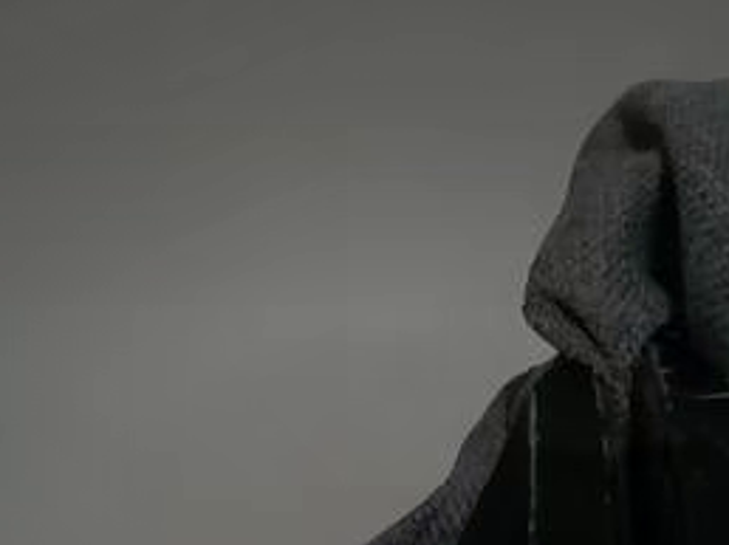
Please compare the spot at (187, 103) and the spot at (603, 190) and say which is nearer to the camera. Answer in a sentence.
Comparing the spot at (187, 103) and the spot at (603, 190), the smaller distance from the camera belongs to the spot at (603, 190).
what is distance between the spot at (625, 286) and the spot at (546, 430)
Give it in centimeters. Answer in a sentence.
The spot at (546, 430) lies at a distance from the spot at (625, 286) of about 2.0 cm.
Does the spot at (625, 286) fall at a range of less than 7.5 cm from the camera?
no
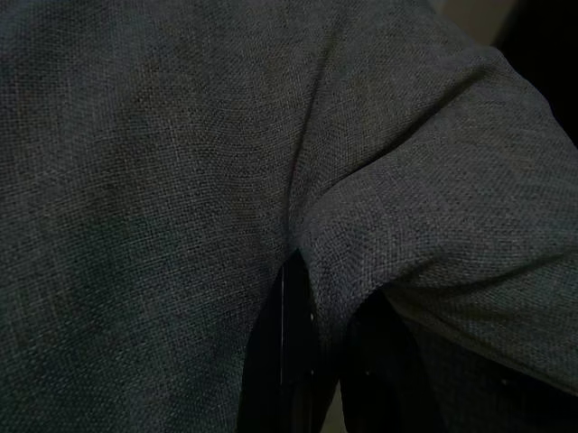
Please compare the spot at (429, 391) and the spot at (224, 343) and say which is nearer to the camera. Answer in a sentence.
Comparing the spot at (429, 391) and the spot at (224, 343), the smaller distance from the camera belongs to the spot at (429, 391).
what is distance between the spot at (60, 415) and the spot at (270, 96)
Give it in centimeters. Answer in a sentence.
The spot at (270, 96) lies at a distance from the spot at (60, 415) of about 9.3 cm.
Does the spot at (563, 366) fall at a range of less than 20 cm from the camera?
yes
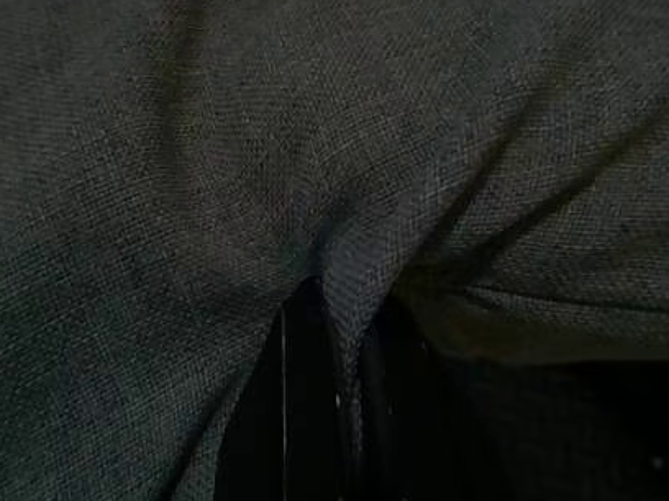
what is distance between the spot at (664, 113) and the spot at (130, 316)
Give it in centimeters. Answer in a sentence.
The spot at (130, 316) lies at a distance from the spot at (664, 113) of about 8.1 cm.
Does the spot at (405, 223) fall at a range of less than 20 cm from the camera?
yes
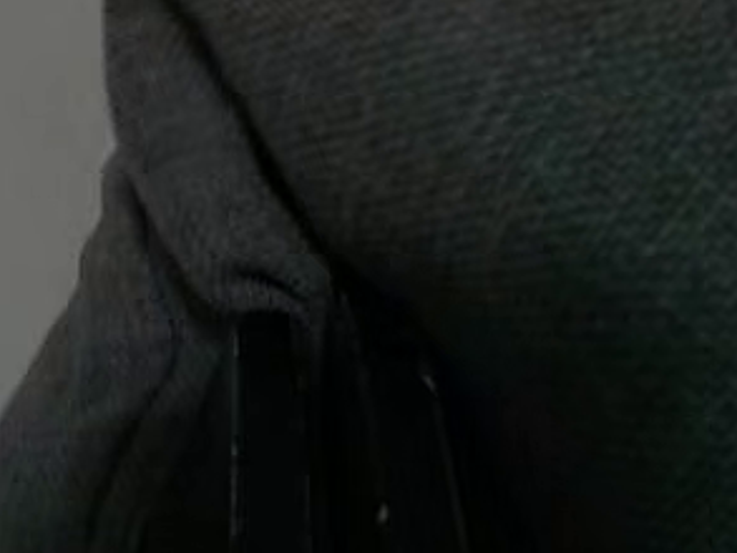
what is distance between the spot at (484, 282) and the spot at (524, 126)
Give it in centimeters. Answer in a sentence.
The spot at (524, 126) lies at a distance from the spot at (484, 282) of about 1.2 cm.
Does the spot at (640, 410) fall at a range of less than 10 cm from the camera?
yes
